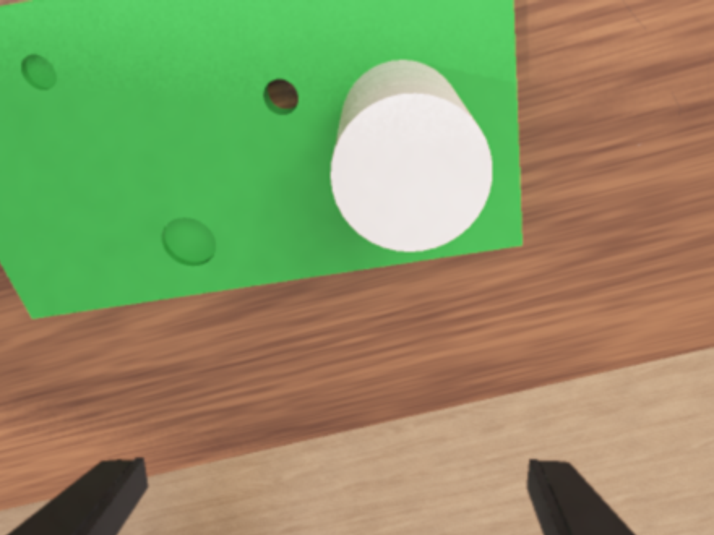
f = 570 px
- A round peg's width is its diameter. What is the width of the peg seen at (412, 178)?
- ~44 mm
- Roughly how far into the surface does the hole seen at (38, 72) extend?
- ~4 mm
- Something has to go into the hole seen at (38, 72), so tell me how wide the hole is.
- ~11 mm
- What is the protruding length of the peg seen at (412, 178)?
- ~60 mm
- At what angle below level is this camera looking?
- ~63°
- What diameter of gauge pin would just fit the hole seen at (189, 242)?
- ~21 mm
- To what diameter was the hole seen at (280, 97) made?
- ~12 mm
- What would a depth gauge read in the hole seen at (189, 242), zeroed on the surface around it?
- ~4 mm
